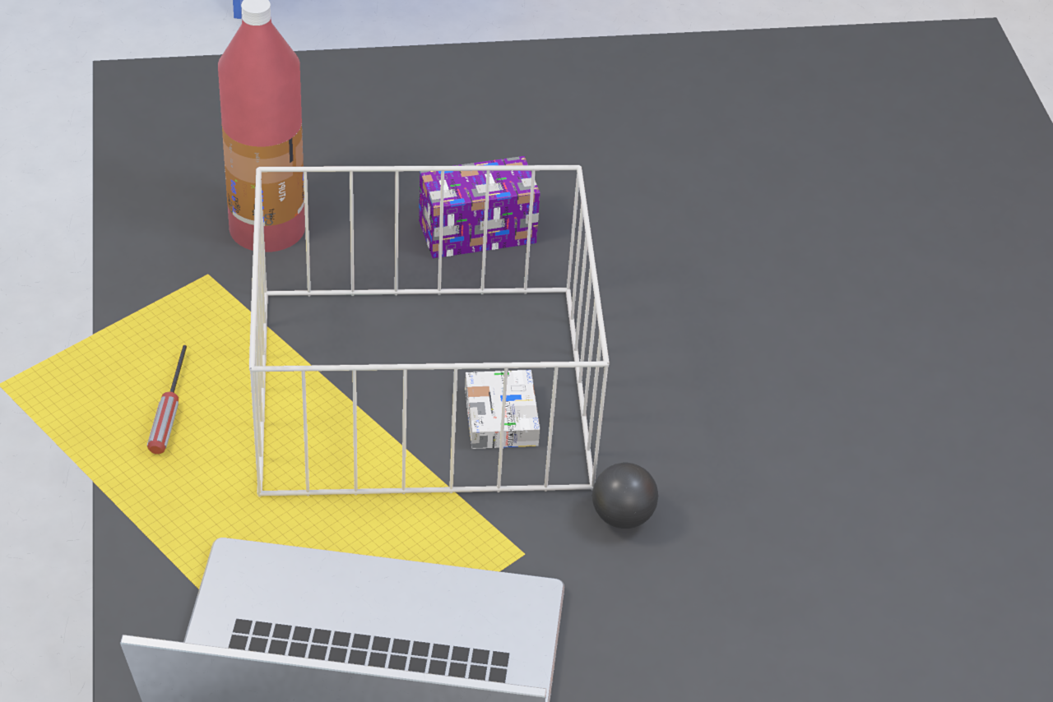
Q: Find the distance between the ball at 625,495 and the camera. Measure in cm. No need to be exact. Spell it out.
A: Two hundred centimetres.
Q: Which lies at a shorter distance from the camera: the surface at 340,633 or the surface at 540,233?
A: The surface at 340,633.
Q: Report the depth value at the box at 471,208. Measure in cm. No need to be exact. Spell it out.
A: Two hundred twenty-eight centimetres.
